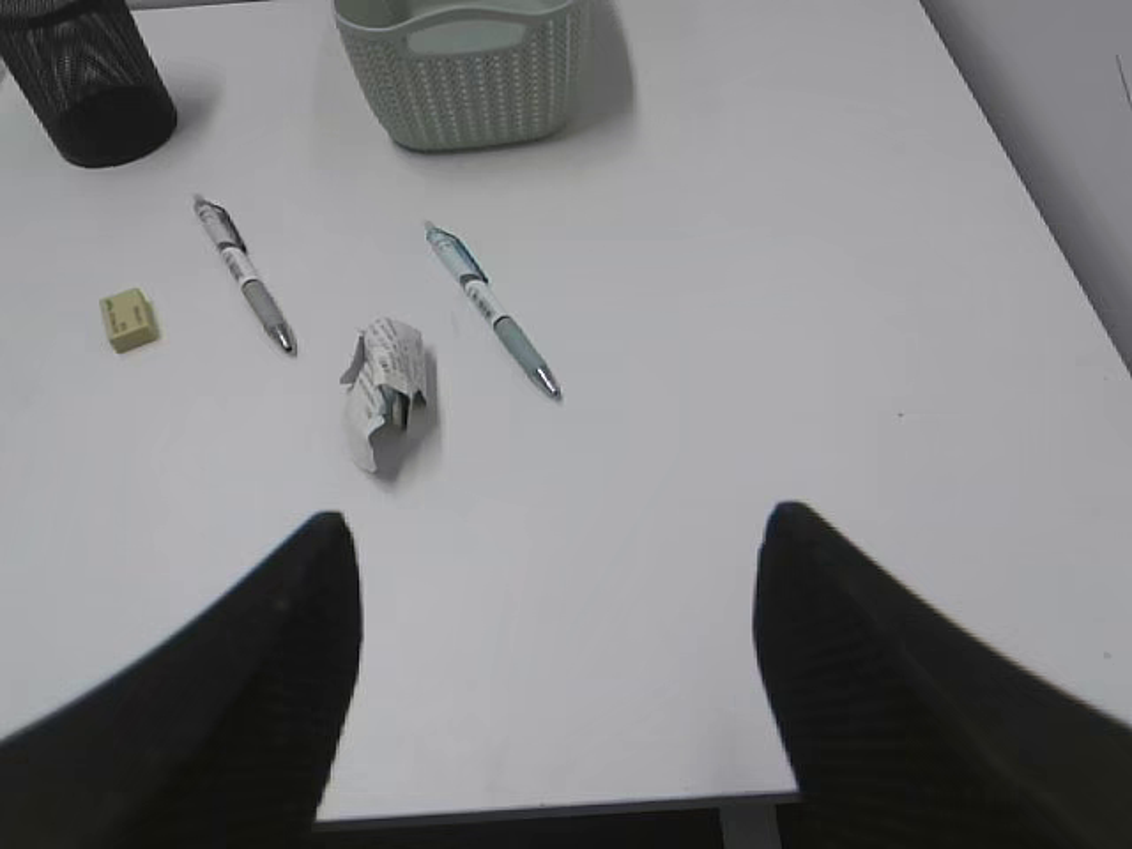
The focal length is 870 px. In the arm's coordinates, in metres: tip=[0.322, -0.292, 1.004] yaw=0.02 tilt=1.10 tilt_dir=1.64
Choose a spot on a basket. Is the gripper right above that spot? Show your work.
Basket: at (453, 75)
Spot straight below the gripper: below the image
Offset right in the image ≈ -0.066 m
Offset up in the image ≈ 0.389 m
Image right, in the arm's axes = (cos(yaw), sin(yaw)) = (cos(0.02), sin(0.02)) = (1.000, 0.020)
Image up, in the arm's axes = (-sin(yaw), cos(yaw)) = (-0.020, 1.000)
Move = offset right × image right + offset up × image up = -0.066 × (1.000, 0.020) + 0.389 × (-0.020, 1.000) = (-0.074, 0.388) m
New position = tip + move = (0.322, -0.292) + (-0.074, 0.388) = (0.248, 0.096) m
Distance to move = √((-0.074)² + 0.388²) = 0.395 m
Lined up (within 0.02 m)? 0.395 ≥ 0.02, so no
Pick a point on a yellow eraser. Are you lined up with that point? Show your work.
Yellow eraser: at (128, 313)
Spot straight below the gripper: below the image
Offset right in the image ≈ -0.238 m
Offset up in the image ≈ 0.265 m
Image right, in the arm's axes = (cos(yaw), sin(yaw)) = (cos(0.02), sin(0.02)) = (1.000, 0.020)
Image up, in the arm's axes = (-sin(yaw), cos(yaw)) = (-0.020, 1.000)
Move = offset right × image right + offset up × image up = -0.238 × (1.000, 0.020) + 0.265 × (-0.020, 1.000) = (-0.243, 0.260) m
New position = tip + move = (0.322, -0.292) + (-0.243, 0.260) = (0.079, -0.032) m
Distance to move = √((-0.243)² + 0.260²) = 0.356 m
Lined up (within 0.02 m)? 0.356 ≥ 0.02, so no
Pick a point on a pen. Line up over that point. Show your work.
Pen: at (450, 248)
Spot straight below the gripper: below the image
Offset right in the image ≈ -0.073 m
Offset up in the image ≈ 0.307 m
Image right, in the arm's axes = (cos(yaw), sin(yaw)) = (cos(0.02), sin(0.02)) = (1.000, 0.020)
Image up, in the arm's axes = (-sin(yaw), cos(yaw)) = (-0.020, 1.000)
Move = offset right × image right + offset up × image up = -0.073 × (1.000, 0.020) + 0.307 × (-0.020, 1.000) = (-0.079, 0.306) m
New position = tip + move = (0.322, -0.292) + (-0.079, 0.306) = (0.243, 0.014) m
Distance to move = √((-0.079)² + 0.306²) = 0.316 m
Lined up already (within 0.02 m)? 0.316 ≥ 0.02, so no
